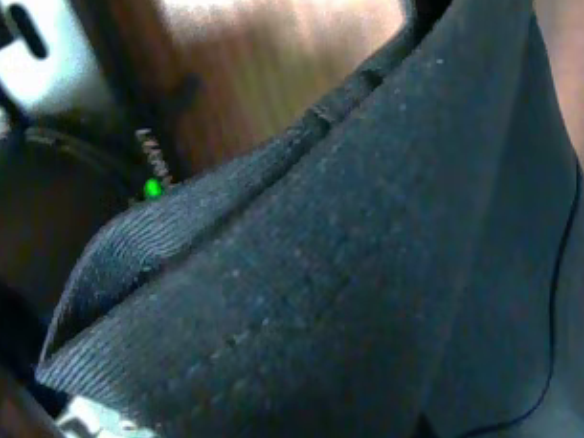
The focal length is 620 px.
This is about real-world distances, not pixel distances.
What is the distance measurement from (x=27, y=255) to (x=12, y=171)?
0.027 m

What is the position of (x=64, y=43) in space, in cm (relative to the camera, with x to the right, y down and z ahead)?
(-6.1, -4.7, 16.9)

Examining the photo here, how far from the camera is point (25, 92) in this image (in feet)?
0.585

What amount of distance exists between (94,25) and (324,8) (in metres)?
0.065

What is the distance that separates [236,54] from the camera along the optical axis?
0.635 feet

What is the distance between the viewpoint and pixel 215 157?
8.47 inches

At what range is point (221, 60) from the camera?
0.196 m

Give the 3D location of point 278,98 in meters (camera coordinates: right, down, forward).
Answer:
(-0.004, -0.039, 0.199)

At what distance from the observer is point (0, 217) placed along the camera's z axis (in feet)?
0.564

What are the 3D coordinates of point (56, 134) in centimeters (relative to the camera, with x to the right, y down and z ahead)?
(-6.5, -2.4, 17.9)

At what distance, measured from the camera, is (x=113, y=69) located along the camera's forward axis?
17.7 centimetres

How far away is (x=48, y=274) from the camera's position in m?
0.163

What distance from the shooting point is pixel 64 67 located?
0.567 ft

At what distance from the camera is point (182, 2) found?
0.188m
